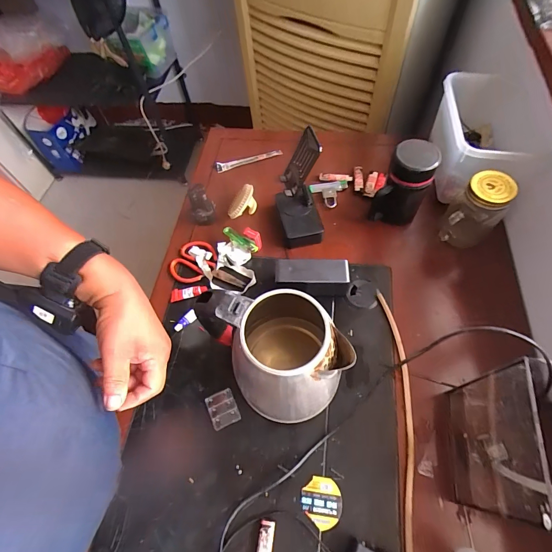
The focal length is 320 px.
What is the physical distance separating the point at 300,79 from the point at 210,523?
1172 mm

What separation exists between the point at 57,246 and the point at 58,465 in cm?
20.6

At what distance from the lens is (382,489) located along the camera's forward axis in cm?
45.1

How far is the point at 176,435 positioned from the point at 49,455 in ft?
0.84

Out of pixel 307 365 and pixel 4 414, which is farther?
pixel 307 365

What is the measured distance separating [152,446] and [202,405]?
0.299ft

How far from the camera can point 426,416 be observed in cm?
49.3

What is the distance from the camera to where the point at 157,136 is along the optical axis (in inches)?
63.80

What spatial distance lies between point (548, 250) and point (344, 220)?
0.36 m

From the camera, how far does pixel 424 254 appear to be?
0.72m

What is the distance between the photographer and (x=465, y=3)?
863 mm

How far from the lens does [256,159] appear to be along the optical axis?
30.15 inches

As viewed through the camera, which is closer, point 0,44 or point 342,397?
point 342,397

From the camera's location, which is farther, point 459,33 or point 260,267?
point 459,33

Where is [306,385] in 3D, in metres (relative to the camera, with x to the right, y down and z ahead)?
(0.034, 0.120, 0.355)

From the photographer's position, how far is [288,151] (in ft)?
2.59

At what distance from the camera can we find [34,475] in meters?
0.25

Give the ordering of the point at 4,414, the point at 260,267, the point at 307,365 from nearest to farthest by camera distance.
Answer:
1. the point at 4,414
2. the point at 307,365
3. the point at 260,267

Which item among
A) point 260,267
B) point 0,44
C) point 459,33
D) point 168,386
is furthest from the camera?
point 0,44

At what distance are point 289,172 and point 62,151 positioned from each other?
1539mm

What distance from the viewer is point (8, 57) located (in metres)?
1.37

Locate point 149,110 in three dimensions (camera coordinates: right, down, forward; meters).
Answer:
(-0.684, -0.897, 1.755)

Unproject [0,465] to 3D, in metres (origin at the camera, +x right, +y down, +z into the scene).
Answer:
(-0.193, 0.133, 0.227)
